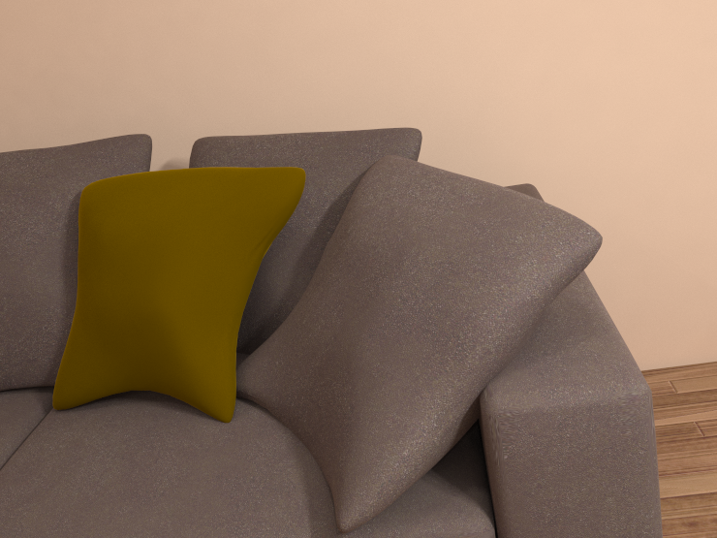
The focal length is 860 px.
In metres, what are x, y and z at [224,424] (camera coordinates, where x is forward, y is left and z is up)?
(1.77, 0.28, -0.32)

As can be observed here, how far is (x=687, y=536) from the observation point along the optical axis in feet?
6.81

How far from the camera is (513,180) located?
2.67 m

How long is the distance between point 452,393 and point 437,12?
58.4 inches

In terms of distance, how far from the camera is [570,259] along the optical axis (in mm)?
1361

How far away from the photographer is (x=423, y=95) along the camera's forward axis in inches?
102

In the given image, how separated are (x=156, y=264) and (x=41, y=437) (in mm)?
492

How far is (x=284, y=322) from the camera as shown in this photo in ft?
6.06

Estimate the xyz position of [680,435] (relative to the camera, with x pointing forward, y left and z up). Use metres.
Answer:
(2.48, -0.92, -0.48)

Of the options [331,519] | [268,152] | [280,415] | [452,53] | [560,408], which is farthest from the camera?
[452,53]

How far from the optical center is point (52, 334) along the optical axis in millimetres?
2084

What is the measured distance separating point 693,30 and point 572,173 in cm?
53

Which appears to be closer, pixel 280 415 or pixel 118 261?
pixel 280 415

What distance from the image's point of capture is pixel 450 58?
255 cm

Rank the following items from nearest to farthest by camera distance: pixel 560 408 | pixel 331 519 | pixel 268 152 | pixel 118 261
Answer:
pixel 560 408
pixel 331 519
pixel 118 261
pixel 268 152

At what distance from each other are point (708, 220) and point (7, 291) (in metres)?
2.04

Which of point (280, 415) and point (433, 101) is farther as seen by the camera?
point (433, 101)

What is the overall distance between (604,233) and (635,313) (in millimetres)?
299

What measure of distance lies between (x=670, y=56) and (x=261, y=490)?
1.78 metres

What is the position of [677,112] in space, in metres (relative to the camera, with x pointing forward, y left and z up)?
(2.57, -0.95, 0.47)

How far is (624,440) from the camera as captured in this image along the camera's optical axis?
1.32 meters

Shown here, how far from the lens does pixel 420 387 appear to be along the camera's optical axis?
138cm

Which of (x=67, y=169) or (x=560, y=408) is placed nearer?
(x=560, y=408)
